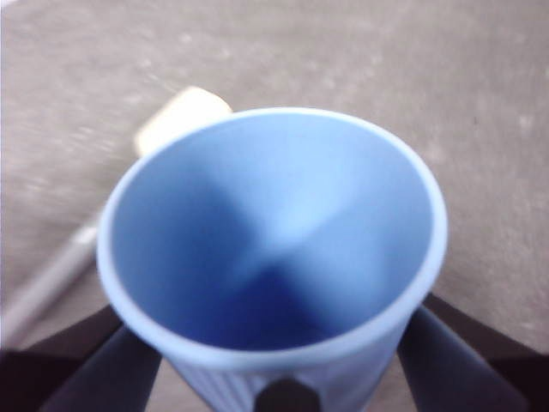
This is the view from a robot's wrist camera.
Prompt: checking depth order, the surface at (354, 366) or the surface at (5, 144) nearer the camera?
Response: The surface at (354, 366)

Prompt: depth from camera for the surface at (51, 229)
Measure in centimeters.
Response: Approx. 30.4 centimeters

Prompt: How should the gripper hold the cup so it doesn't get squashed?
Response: Gently, with a light squeeze on its sides.

Prompt: Between the surface at (268, 162) and the blue tumbler at (275, 257), what's closest to the camera?
Response: The surface at (268, 162)

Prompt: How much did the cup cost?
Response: The photo can't tell us its price.

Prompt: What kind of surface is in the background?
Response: A plain greyish-brown surface.

Prompt: What's the camera's distance to the surface at (378, 152) in centimeters?
Response: Approx. 10.2 centimeters

